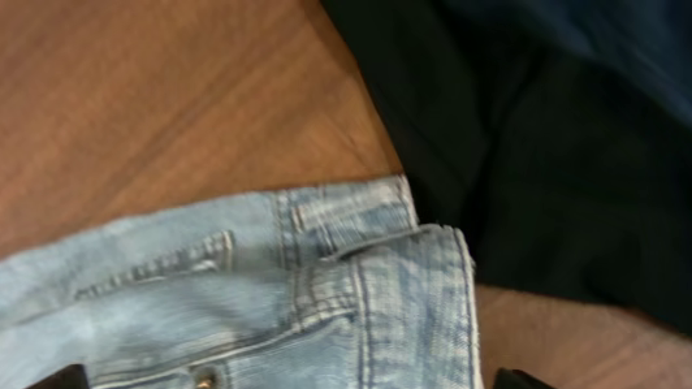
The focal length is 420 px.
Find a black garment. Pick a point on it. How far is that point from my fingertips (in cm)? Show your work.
Where the fingertips would meet: pixel (299, 388), depth ≈ 9.5 cm
Black garment: pixel (554, 164), depth ≈ 17.1 cm
Forward = object depth - fingertip depth = 17.1 - 9.5 = 7.6 cm
Right of the fingertips ≈ 10.4 cm
Down from the fingertips ≈ -6.3 cm
Distance = √(forward² + right² + down²) = √(7.6² + 10.4² + (-6.3)²) = 14.3 cm
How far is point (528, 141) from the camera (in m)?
0.175
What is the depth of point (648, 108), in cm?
15.4
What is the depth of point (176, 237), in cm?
23.4
